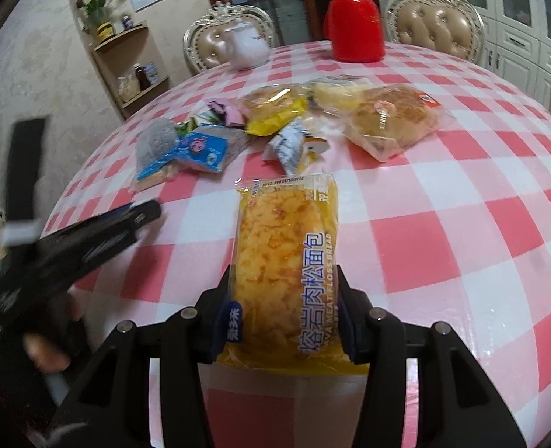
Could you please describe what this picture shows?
A black robotic gripper holds a clear packet of golden-brown food over a table with a checkered cloth, with more snack packets lying further back.
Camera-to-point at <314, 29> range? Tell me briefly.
The depth of the point at <314, 29> is 119.8 cm.
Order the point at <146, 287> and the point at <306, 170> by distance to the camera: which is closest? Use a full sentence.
Of the point at <146, 287> and the point at <306, 170>, the lower depth value goes to the point at <146, 287>.
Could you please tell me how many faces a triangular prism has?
Five faces
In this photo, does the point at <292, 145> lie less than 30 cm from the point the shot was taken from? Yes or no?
Yes.
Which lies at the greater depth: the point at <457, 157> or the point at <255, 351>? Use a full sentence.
Of the two, the point at <457, 157> and the point at <255, 351>, the farther is the point at <457, 157>.
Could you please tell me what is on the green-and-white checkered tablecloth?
The checkered tablecloth is actually red or pink and white, and there are several snack packets on it.
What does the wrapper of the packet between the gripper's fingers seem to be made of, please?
It seems to be made of clear plastic.
